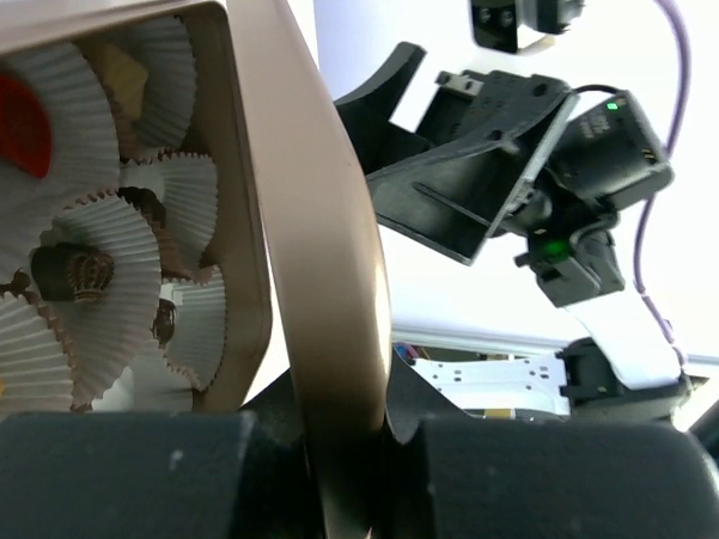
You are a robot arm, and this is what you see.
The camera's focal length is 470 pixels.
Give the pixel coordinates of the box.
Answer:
249,287
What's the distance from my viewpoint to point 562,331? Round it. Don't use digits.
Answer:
Ninety-six centimetres.
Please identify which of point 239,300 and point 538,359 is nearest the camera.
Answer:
Point 239,300.
